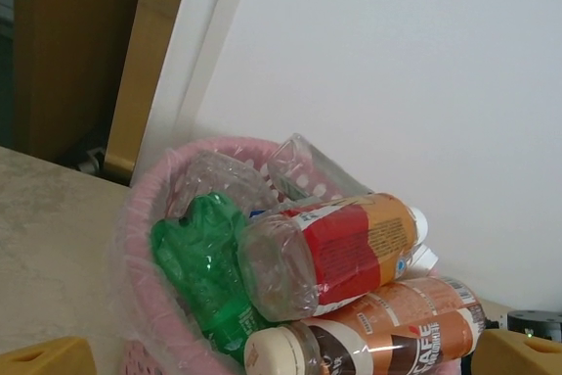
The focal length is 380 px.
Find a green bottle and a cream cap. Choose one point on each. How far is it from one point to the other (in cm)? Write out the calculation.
Green bottle: at (194, 247), depth ≈ 21.5 cm
Cream cap: at (273, 354), depth ≈ 18.2 cm
Difference across the image ≈ 6.6 cm
Depth difference = 21.5 - 18.2 = 3.3 cm
Total distance = √(difference across the image² + depth difference²) = √(6.6² + 3.3²) = 7.4 cm
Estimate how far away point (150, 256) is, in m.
0.215
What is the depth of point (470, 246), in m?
0.732
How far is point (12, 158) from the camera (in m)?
0.540
